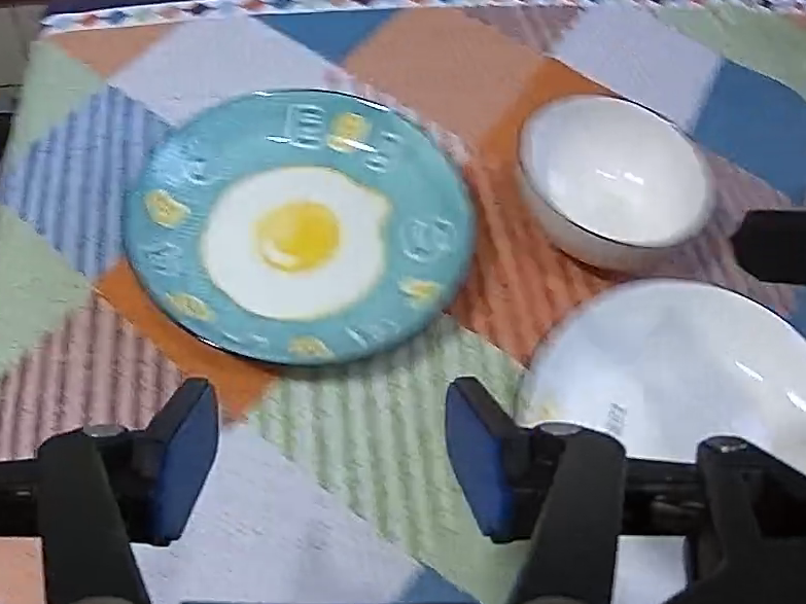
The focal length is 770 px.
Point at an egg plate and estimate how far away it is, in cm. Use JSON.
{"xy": [300, 227], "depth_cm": 46.0}
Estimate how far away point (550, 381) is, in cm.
36.9
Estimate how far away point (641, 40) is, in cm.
59.6
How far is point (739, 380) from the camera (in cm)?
37.6
